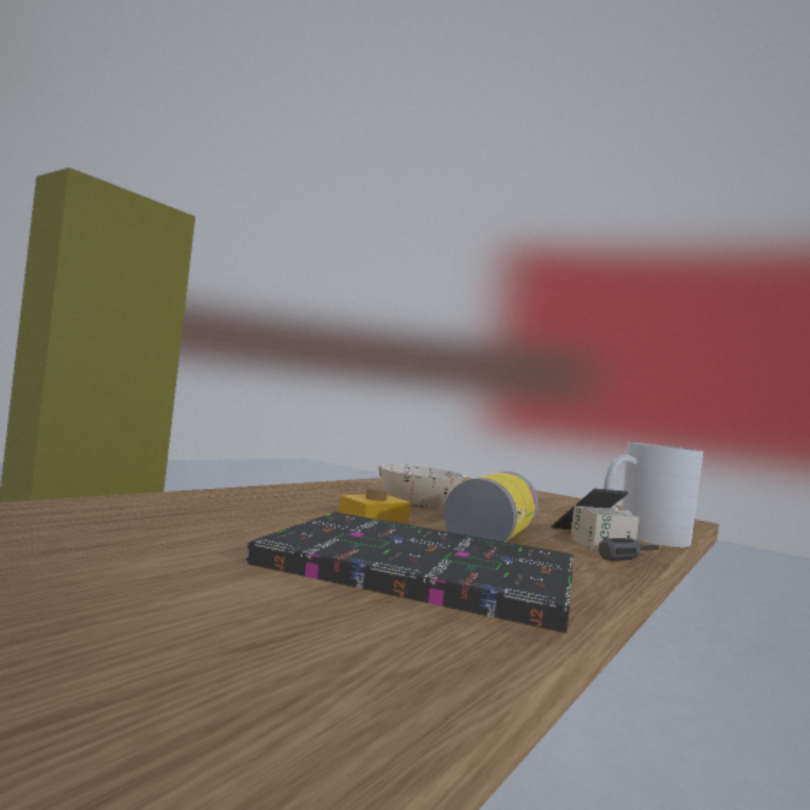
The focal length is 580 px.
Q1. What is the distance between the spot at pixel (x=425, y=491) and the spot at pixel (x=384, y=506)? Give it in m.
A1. 0.107

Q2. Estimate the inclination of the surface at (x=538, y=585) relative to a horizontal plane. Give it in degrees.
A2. 0

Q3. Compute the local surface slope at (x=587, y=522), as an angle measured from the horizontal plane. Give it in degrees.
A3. 90

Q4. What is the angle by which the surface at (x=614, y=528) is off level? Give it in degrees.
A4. 90

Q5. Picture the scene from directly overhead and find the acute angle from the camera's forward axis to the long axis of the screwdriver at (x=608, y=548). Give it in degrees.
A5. 60

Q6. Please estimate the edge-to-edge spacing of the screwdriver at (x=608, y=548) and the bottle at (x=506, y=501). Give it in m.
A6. 0.073

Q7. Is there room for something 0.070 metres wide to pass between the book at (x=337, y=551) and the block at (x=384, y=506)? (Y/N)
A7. N

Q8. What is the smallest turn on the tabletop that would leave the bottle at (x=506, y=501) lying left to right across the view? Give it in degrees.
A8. 67

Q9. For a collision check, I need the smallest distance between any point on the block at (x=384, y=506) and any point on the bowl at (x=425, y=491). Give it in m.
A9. 0.043

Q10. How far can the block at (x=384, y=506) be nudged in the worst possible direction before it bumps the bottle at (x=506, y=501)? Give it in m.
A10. 0.068

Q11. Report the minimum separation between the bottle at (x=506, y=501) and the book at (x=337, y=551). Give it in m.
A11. 0.010

